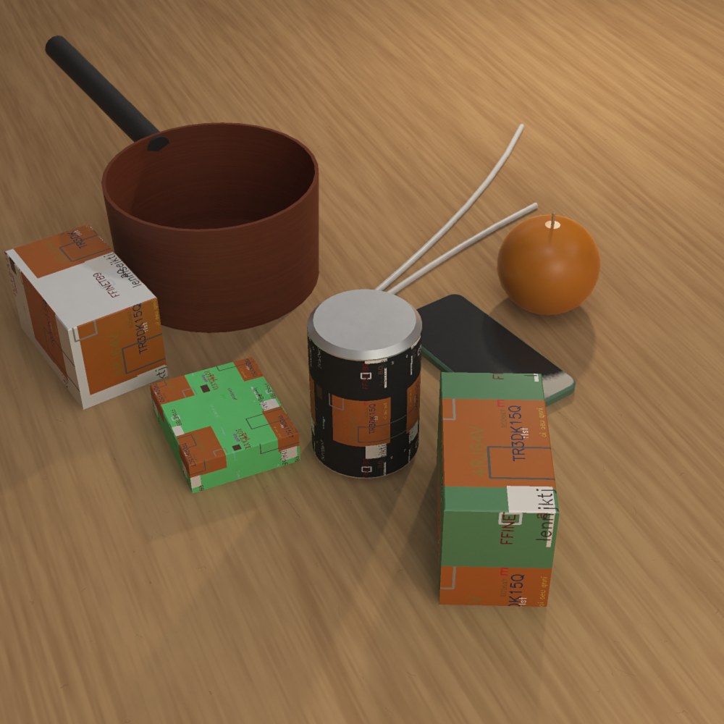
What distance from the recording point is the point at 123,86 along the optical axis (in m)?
1.287

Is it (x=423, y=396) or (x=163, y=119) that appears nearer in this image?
(x=423, y=396)

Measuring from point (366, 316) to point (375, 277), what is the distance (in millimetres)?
231

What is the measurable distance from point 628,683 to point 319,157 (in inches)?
25.14

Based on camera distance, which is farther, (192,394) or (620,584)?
(192,394)

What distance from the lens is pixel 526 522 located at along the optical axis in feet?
2.250

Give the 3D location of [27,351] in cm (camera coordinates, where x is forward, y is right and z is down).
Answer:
(93.1, -25.7, -0.8)

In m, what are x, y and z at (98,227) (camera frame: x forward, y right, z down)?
(1.069, -0.233, -0.118)

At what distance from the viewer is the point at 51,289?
2.849 feet

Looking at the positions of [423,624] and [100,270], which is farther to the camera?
[100,270]

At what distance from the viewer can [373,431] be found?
2.582 ft

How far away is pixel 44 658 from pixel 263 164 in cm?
48.2

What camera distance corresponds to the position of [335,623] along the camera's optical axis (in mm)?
723

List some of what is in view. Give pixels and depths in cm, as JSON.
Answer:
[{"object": "phone", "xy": [483, 346], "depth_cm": 91.8}]

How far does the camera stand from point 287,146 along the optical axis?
1003 millimetres

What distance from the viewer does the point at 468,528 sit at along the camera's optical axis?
69.0 cm

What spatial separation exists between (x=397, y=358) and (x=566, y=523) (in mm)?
156

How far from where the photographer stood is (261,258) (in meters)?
0.916
